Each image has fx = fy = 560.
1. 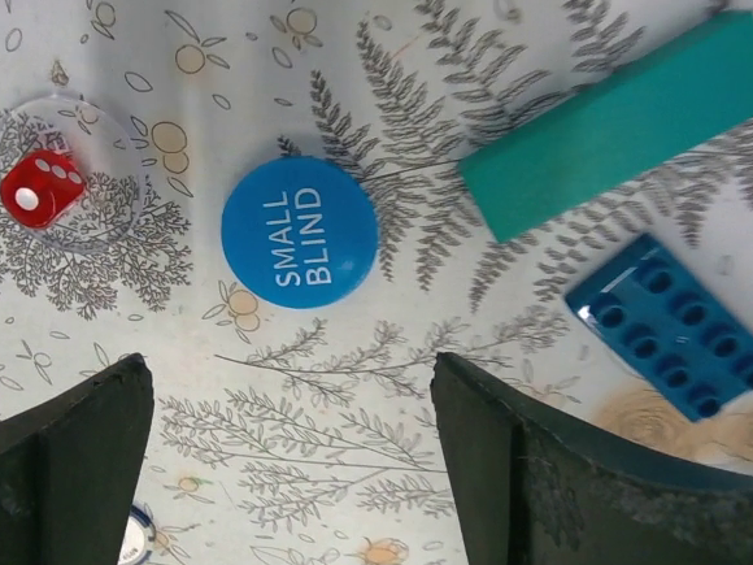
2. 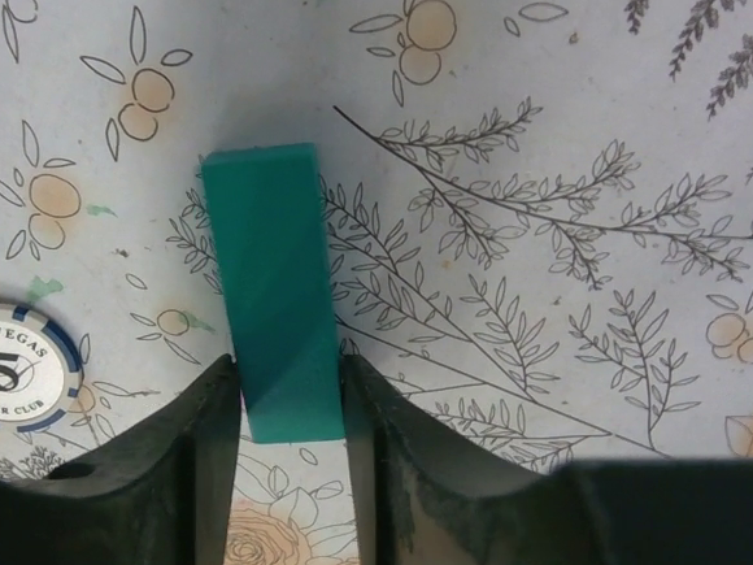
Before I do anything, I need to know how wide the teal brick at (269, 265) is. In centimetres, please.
Approx. 2.5 cm
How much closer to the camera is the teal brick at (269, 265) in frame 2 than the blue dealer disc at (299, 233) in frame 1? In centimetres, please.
5.0 cm
